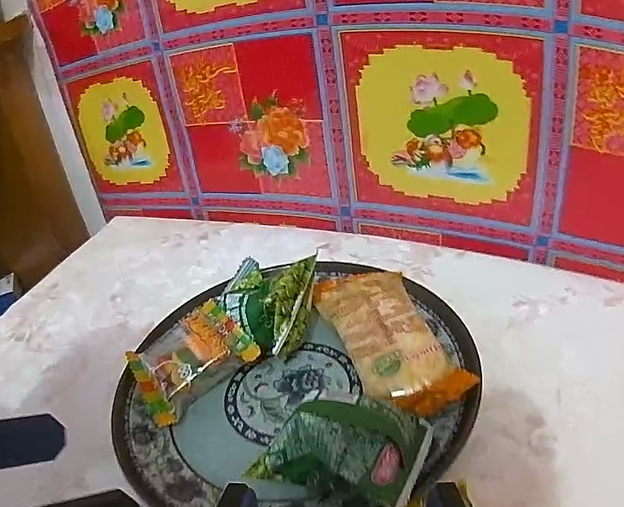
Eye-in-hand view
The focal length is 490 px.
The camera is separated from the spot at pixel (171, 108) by 0.396 m.
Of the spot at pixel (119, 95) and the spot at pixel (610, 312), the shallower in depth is the spot at pixel (610, 312).
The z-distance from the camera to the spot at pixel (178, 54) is 0.363 m.
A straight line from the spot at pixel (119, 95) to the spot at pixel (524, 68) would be 0.336 m long.
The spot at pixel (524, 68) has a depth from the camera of 0.259 m.
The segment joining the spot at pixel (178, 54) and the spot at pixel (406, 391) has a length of 0.313 m.
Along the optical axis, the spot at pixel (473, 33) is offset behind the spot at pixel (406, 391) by 0.068 m.
